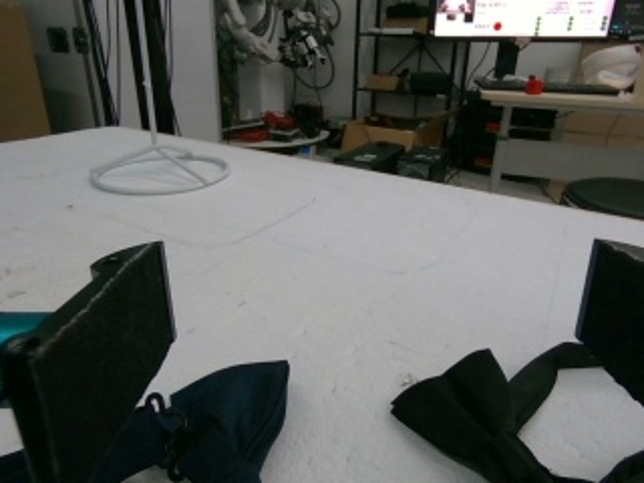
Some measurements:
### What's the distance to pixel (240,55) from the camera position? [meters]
Depth: 2.869m.

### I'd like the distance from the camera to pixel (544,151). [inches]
67.0in or so.

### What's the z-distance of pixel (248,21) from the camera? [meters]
It's roughly 2.806m from the lens.

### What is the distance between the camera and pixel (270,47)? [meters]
Somewhere near 2.858m.

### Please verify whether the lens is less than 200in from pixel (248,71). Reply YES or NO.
YES

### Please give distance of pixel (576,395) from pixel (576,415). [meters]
It's about 0.013m.

